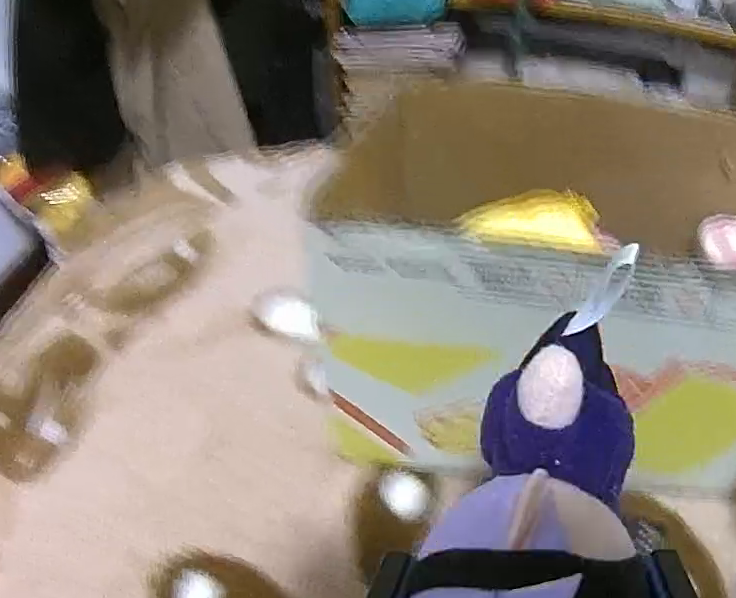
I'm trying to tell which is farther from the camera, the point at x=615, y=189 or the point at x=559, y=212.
The point at x=615, y=189 is further.
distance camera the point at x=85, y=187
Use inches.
Looks like 38.5 inches.
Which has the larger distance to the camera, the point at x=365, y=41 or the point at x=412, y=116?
The farther one is the point at x=365, y=41.
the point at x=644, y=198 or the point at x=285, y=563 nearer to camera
Closer: the point at x=285, y=563
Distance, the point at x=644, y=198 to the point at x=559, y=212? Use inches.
That's roughly 3.2 inches.
